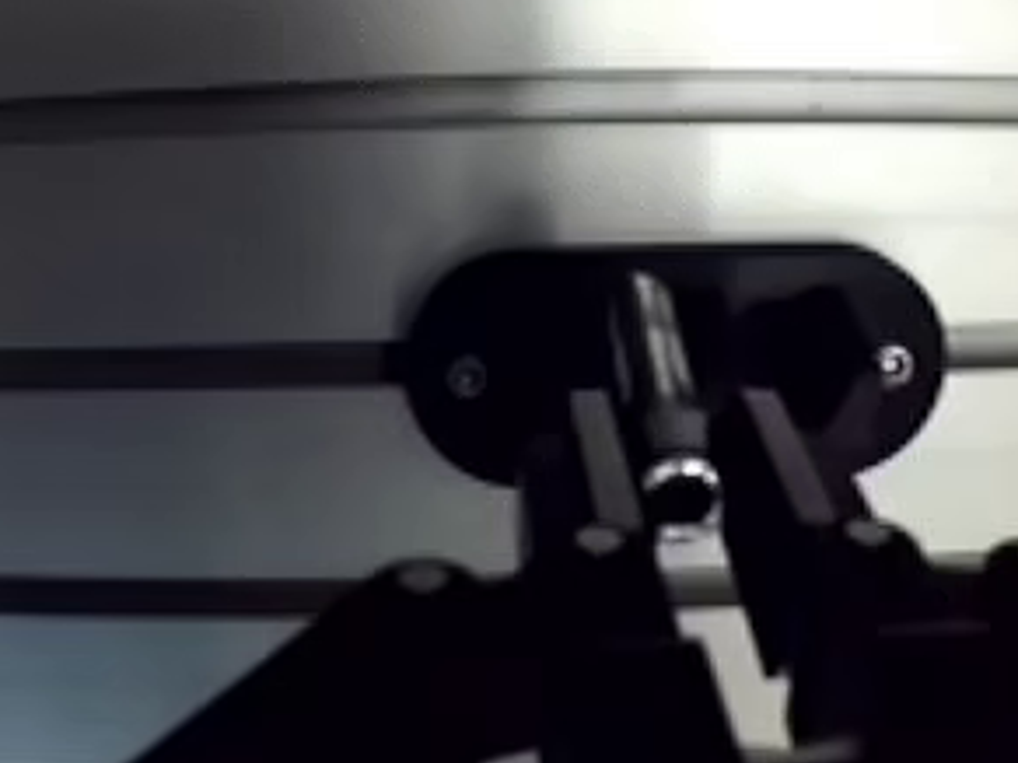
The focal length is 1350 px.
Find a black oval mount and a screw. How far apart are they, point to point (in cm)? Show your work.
Black oval mount: at (809, 320), depth: about 24.4 cm
Screw: at (897, 365), depth: about 24.7 cm
Difference across the image: about 2.1 cm
Depth difference = 24.7 - 24.4 = 0.3 cm
Straight-line distance = sqrt(difference across the image^2 + depth difference^2) = sqrt(2.1^2 + 0.3^2) = 2.1 cm
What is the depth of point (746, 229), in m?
0.252
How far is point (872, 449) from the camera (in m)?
0.250
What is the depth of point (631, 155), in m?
0.249
